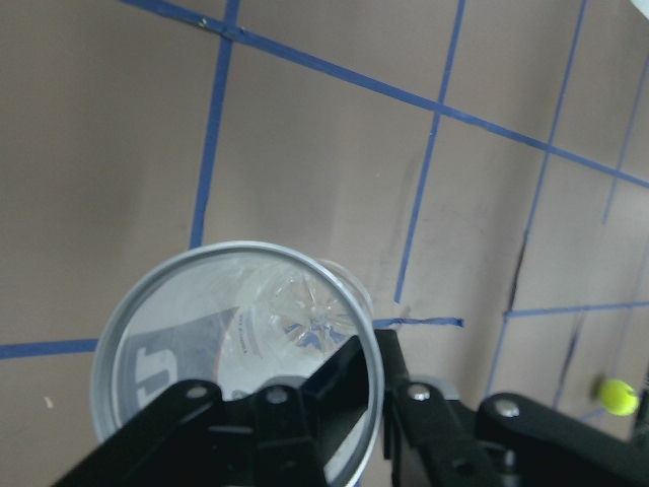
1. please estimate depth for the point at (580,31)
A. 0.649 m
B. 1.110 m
A.
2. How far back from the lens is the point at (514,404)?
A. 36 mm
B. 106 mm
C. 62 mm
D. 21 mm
B.
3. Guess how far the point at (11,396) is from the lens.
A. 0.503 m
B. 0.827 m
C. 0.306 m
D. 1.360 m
C.
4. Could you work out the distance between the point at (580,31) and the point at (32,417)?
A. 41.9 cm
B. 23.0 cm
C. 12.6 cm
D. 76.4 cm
D.
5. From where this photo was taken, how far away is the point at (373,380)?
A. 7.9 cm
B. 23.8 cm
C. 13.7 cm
C.
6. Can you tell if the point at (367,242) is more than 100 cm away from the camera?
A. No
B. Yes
A.
